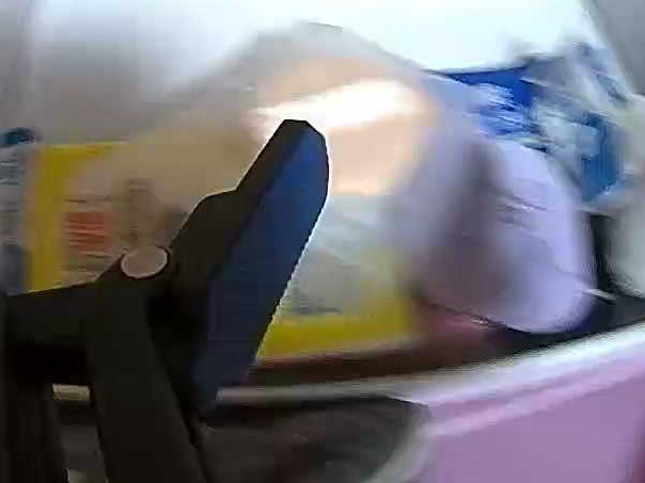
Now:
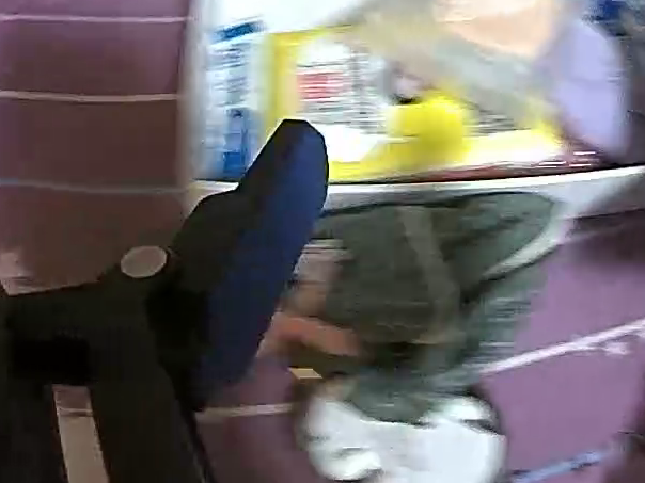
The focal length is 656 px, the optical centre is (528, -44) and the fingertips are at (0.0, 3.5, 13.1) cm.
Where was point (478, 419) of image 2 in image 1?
out of view
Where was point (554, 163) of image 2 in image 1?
[416, 352]
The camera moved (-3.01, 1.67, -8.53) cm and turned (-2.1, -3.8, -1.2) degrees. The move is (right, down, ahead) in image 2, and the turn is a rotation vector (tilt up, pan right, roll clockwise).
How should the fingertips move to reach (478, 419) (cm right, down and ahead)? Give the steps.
Same point in image 1: out of view, so can't triangulate
Depth by eye ≈ 16.5 cm
Right of the camera ≈ -1.5 cm
Down from the camera ≈ 14.3 cm
Offset = (right, down, depth) − fingertips = (-1.5, 14.3, 16.5) − (0.0, 3.5, 13.1) = (-1.5, 10.8, 3.4) cm
Is that point where the fingertips would close? no
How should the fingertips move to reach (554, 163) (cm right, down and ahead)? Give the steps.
Same point in image 1: (416, 352)
Lens distortion: too large to triangulate
Depth by eye ≈ 23.2 cm
Right of the camera ≈ 0.9 cm
Down from the camera ≈ 7.6 cm
Offset = (right, down, depth) − fingertips = (0.9, 7.6, 23.2) − (0.0, 3.5, 13.1) = (0.9, 4.1, 10.1) cm
Is that point where the fingertips would close? no
